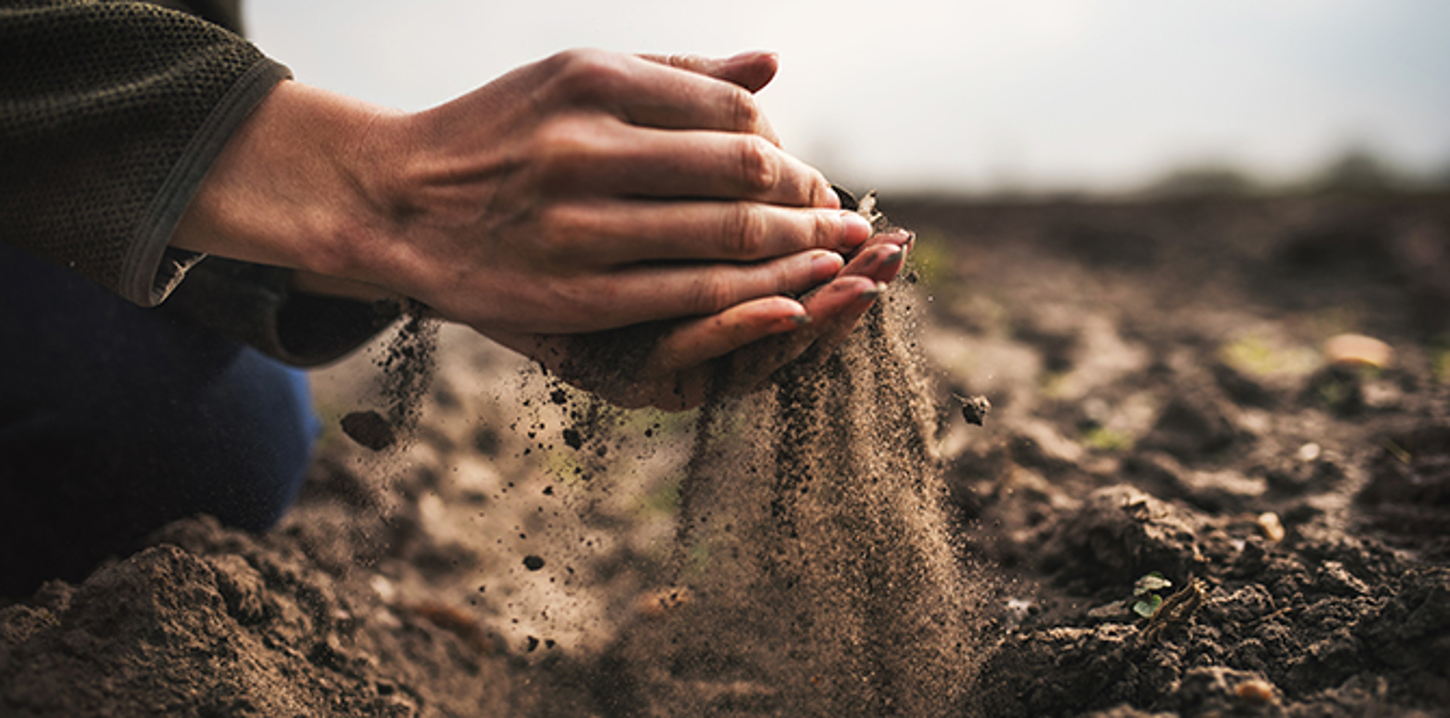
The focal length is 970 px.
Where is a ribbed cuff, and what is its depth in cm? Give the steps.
Pixel: (182, 187)
Endpoints: (128, 299), (262, 59)
Span in pixels = sqrt((262 - 128)^2 + (299 - 59)^2) = 275 px
True span: about 8.2 cm
Distance = focal length * true span / span in pixels = 970 * 8.2 / 275 = 28.9 cm
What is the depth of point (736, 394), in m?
0.32
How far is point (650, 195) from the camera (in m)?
0.28
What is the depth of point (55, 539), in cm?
40.6
